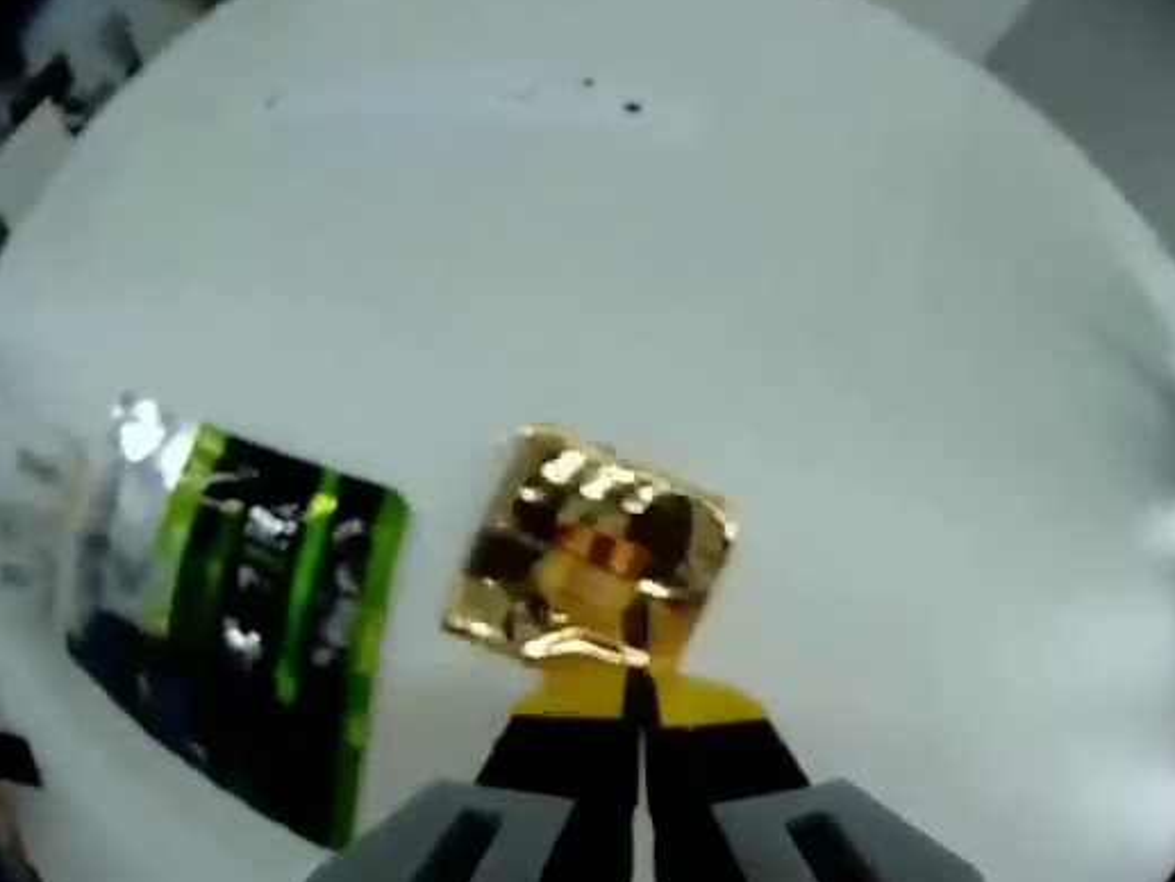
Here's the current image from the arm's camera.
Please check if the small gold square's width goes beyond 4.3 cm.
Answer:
Yep.
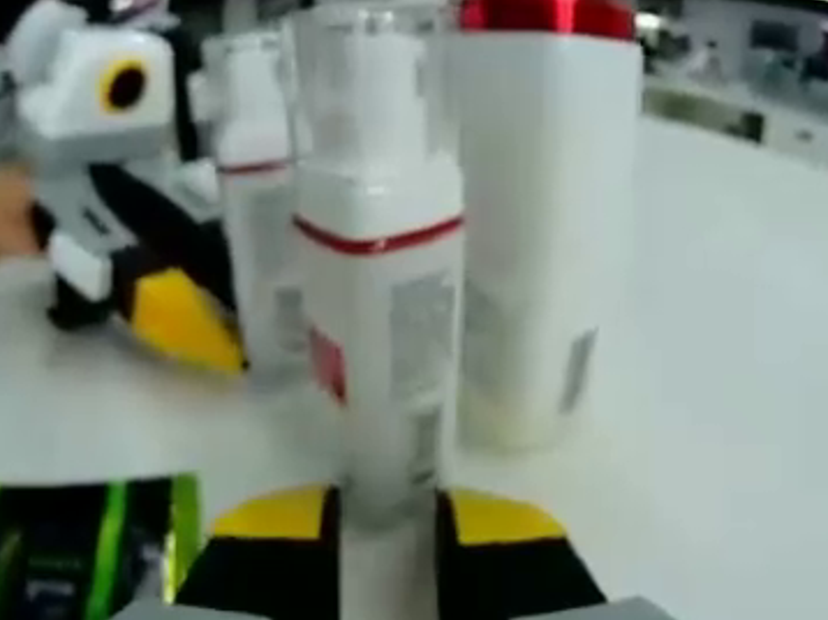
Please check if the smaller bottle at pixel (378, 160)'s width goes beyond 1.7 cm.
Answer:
Yep.
